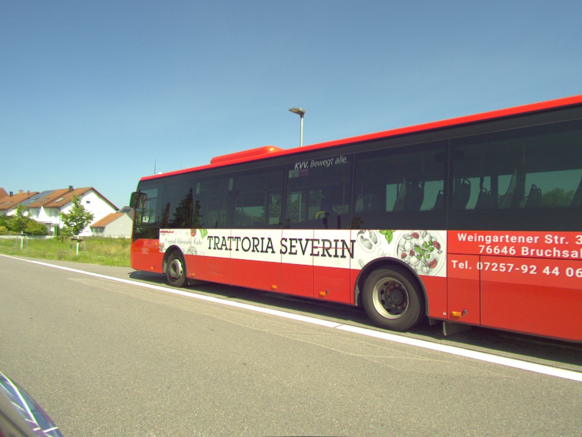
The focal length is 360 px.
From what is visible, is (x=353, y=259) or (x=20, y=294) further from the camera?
(x=20, y=294)

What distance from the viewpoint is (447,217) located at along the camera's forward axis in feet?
15.3

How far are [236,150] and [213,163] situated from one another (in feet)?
3.47

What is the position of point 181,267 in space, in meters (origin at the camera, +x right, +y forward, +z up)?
(-2.70, 9.17, -1.18)

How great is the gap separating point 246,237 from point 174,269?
118 inches

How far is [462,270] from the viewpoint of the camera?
4.51 meters

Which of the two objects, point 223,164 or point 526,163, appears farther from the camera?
point 223,164

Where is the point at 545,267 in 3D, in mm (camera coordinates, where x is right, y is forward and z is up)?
(2842, 3920, -529)

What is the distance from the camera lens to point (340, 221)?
5.86m

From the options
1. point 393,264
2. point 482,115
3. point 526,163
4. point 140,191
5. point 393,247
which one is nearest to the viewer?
point 482,115

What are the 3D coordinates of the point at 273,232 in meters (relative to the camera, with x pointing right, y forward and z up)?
(-0.33, 6.91, -0.25)

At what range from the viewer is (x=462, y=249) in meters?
4.54

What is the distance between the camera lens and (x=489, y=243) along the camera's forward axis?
4312mm

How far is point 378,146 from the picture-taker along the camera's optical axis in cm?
553

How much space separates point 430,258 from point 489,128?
1.78 m

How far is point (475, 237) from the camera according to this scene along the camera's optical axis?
4.43m

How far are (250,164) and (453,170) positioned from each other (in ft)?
13.3

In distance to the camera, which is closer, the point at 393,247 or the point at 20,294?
the point at 393,247

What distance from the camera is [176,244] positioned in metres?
9.15

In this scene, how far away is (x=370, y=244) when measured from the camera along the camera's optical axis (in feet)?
17.9

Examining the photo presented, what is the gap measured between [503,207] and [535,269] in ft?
2.54

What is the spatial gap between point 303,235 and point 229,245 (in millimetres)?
2076

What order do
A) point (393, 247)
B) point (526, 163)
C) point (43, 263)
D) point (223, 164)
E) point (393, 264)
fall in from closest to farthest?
point (393, 247) < point (393, 264) < point (526, 163) < point (223, 164) < point (43, 263)
